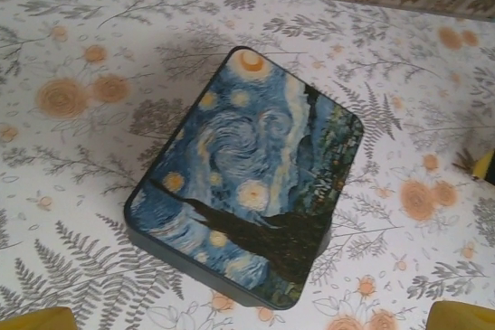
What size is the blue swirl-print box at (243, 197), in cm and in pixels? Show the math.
True size ~ 17.9 cm
Edge pixels: (195, 277), (311, 88)
Size in the image = sqrt((311 - 195)**2 + (277 - 88)**2) = 222 px
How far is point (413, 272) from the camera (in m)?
0.352
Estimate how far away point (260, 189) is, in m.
0.248
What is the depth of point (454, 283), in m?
0.362
